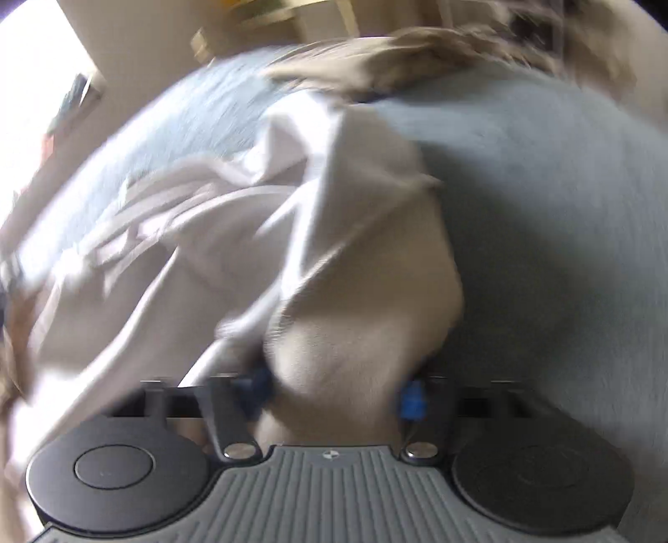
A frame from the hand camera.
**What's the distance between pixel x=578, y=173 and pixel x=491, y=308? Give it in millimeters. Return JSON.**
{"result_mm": 149}

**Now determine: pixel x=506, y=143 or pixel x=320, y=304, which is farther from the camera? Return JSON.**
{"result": "pixel x=506, y=143"}

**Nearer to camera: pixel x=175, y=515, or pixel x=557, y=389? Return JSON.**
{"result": "pixel x=175, y=515"}

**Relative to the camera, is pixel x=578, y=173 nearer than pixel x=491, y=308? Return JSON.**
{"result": false}

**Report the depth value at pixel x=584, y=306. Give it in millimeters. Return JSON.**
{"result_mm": 132}

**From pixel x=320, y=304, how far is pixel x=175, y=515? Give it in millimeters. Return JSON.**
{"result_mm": 76}

